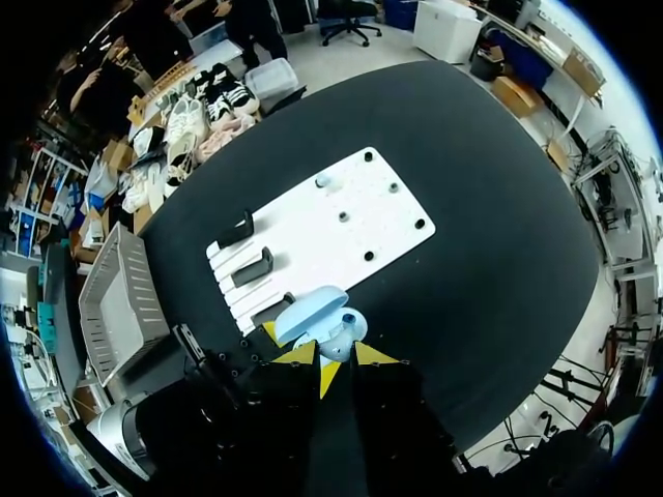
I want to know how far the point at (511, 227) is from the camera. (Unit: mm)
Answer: ~264 millimeters.
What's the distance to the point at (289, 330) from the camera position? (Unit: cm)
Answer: ~11.4 centimeters.
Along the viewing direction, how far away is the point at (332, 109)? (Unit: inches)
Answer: ~12.7 inches.
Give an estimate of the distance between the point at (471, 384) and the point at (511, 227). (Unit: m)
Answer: ~0.251 meters.
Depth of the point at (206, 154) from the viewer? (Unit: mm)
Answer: ~547 millimeters.
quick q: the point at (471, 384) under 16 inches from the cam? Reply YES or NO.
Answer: YES.
